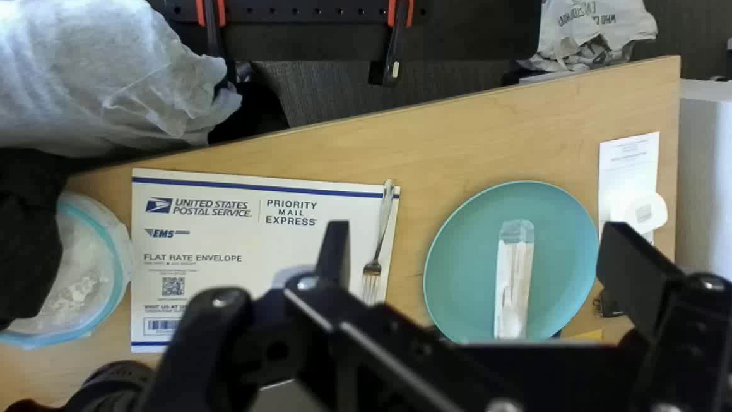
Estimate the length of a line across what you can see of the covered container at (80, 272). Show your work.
Actual size: about 16.3 cm
Edges: (45, 345), (109, 209)
Size in pixels = sqrt((109 - 45)^2 + (345 - 209)^2) = 150 px
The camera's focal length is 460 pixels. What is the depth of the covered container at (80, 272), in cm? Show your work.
Depth = focal length * actual size / size in pixels = 460 * 16.3 / 150 = 50.0 cm
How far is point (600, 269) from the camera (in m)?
0.159
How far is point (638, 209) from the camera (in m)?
0.731
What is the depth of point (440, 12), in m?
0.573
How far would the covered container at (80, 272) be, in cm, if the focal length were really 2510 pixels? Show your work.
Depth = focal length * actual size / size in pixels = 2510 * 16.3 / 150 = 272.8 cm
